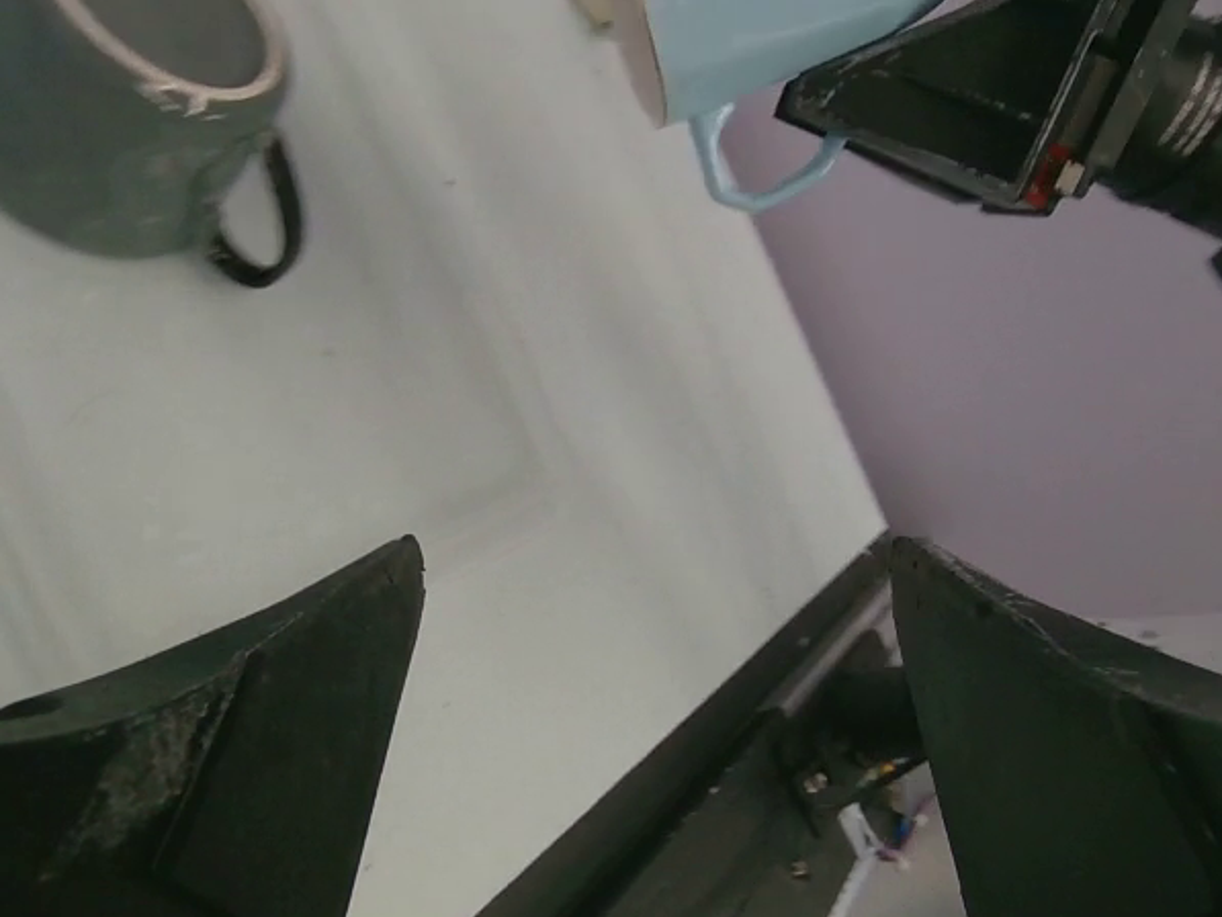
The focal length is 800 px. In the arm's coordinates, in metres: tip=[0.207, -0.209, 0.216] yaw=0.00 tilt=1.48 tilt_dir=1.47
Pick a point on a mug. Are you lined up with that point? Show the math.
Mug: at (768, 25)
Going straight down, the gripper lands at: (190, 735)
Error right in the image ~ 0.019 m
Error up in the image ~ 0.168 m
Image right, in the arm's axes = (cos(yaw), sin(yaw)) = (cos(0.00), sin(0.00)) = (1.000, 0.000)
Image up, in the arm's axes = (-sin(yaw), cos(yaw)) = (0.000, 1.000)
Move = error right * image right + error up * image up = 0.019 * (1.000, 0.000) + 0.168 * (0.000, 1.000) = (0.019, 0.168) m
New position = tip + move = (0.207, -0.209) + (0.019, 0.168) = (0.226, -0.041) m
Length of the move = sqrt(0.019**2 + 0.168**2) = 0.169 m
Lined up (within 0.02 m)? 0.169 >= 0.02, so no
